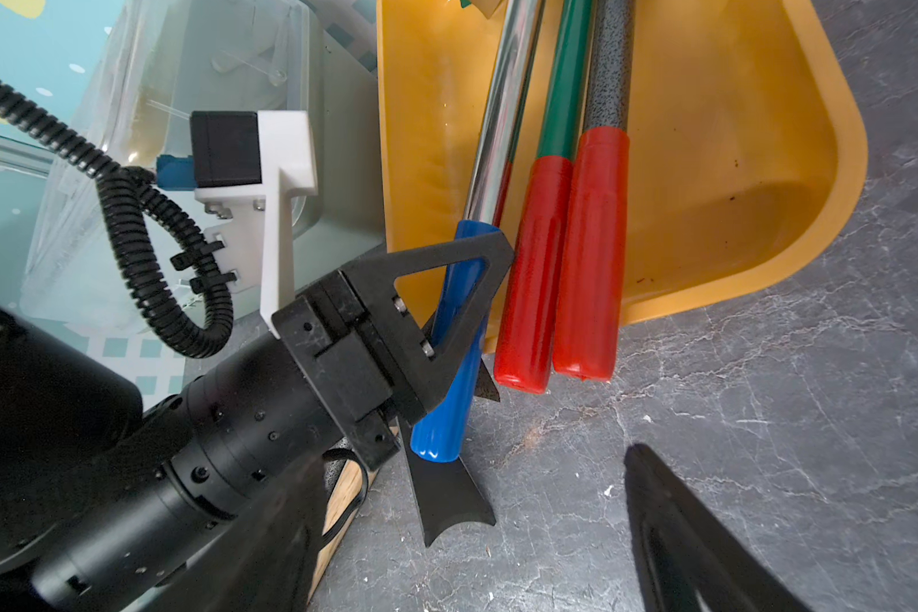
Should the camera swing right or left to bring the yellow box at (764, 109) toward the centre of the view? Format: JSON
Answer: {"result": "right"}
Relative to the yellow box at (764, 109), is steering to the left a move toward or away from it? Format: JSON
Answer: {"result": "away from"}
